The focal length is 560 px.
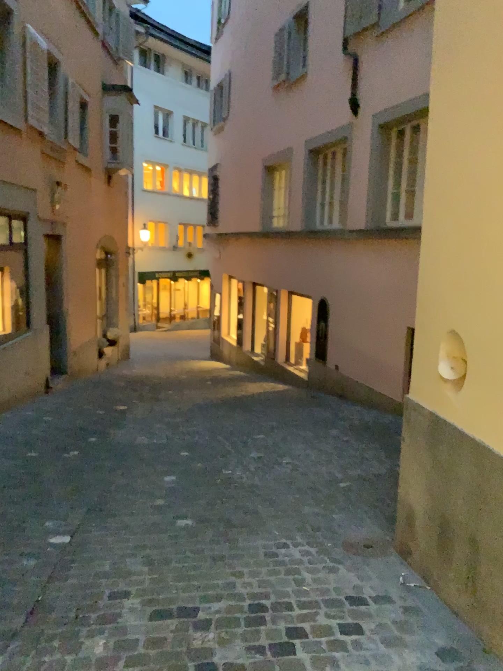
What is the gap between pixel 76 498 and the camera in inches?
156

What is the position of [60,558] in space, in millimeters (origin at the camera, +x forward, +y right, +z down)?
(3021, -1028, 1243)

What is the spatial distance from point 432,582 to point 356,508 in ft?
3.43

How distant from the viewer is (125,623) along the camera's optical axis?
7.90 ft

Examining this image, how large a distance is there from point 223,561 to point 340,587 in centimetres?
64

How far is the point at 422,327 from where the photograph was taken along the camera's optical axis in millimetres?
2854

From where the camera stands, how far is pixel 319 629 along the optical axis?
2344mm

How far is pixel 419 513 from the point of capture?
282cm

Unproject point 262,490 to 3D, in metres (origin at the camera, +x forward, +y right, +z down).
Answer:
(4.09, 0.08, 1.18)

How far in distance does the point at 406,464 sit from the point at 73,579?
1.80 meters

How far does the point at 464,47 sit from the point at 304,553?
8.50 feet

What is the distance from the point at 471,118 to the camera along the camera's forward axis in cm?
236

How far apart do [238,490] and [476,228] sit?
8.51 ft

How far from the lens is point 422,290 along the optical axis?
280cm

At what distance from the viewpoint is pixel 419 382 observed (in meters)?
2.88

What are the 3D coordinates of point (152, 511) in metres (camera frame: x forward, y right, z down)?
(3.71, -0.65, 1.21)

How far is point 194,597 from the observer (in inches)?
103
